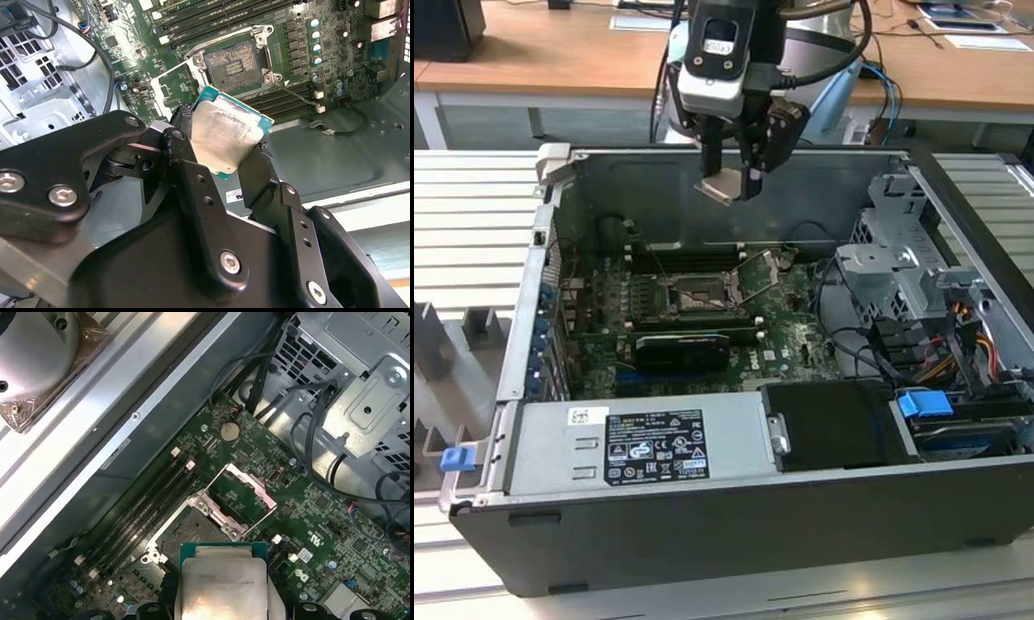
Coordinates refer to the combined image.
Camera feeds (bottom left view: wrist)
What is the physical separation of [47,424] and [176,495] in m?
0.179

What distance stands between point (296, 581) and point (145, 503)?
7.02 inches

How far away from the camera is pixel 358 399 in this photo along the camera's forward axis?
0.252m

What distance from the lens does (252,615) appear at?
0.152m

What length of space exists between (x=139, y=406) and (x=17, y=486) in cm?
25.6

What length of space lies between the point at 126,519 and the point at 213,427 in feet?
0.442

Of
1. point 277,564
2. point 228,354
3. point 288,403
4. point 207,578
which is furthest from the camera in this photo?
point 288,403

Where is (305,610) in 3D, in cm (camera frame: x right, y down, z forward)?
(3.6, 5.1, 11.0)

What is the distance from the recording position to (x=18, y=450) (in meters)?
0.363

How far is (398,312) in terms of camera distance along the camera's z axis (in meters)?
0.255

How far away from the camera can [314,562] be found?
1.059ft

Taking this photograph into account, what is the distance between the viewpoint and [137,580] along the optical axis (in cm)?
32.4

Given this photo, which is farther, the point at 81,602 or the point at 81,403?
the point at 81,403

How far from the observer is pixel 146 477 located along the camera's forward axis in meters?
0.332

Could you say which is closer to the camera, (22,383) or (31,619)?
(31,619)

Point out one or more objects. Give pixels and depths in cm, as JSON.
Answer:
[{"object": "cpu cover", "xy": [243, 490], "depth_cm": 33.0}]

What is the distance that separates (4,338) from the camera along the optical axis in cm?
27.7

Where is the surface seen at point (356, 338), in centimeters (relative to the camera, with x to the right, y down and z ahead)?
(12.6, -10.6, 25.5)
